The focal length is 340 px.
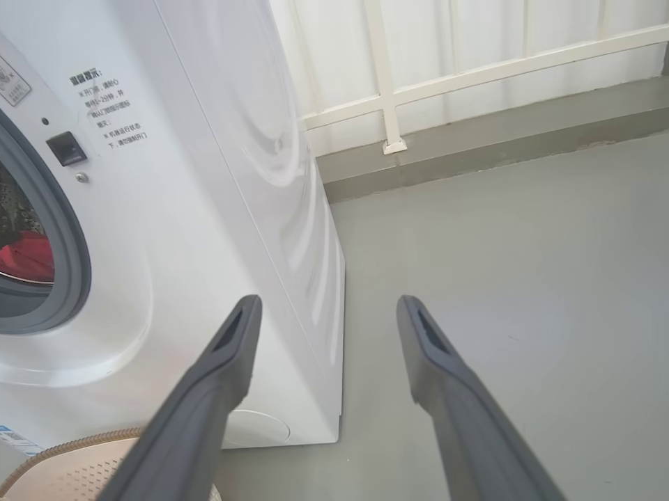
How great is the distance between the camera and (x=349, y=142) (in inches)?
39.94

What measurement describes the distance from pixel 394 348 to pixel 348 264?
0.816 feet

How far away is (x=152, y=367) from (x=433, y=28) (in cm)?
94.5

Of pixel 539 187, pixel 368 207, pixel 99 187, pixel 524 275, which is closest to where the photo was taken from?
pixel 99 187

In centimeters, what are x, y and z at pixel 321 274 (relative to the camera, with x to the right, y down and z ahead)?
(-1.9, 3.5, 50.0)

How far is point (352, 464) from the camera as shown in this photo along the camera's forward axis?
42.0cm

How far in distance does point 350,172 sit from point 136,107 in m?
0.778

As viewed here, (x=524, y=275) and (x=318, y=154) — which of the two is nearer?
(x=524, y=275)

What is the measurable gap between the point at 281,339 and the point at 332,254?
312 millimetres

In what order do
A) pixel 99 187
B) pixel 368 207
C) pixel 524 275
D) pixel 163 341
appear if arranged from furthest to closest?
pixel 368 207 → pixel 524 275 → pixel 163 341 → pixel 99 187

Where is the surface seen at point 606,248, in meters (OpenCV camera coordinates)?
(0.464, -0.003, 0.592)

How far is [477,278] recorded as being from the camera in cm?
62.2

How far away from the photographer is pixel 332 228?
657 mm

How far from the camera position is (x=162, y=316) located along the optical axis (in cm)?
29.8

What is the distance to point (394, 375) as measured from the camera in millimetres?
508

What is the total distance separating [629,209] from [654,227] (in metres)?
0.067

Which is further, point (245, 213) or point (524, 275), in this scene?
point (524, 275)

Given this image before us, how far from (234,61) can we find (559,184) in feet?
2.500

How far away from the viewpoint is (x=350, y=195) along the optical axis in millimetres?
959

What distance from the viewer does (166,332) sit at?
31.1 cm

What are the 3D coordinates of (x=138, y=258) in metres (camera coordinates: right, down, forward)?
(-0.161, 0.007, 0.271)

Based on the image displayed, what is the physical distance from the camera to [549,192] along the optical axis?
766mm

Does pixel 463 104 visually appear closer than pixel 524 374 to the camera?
No
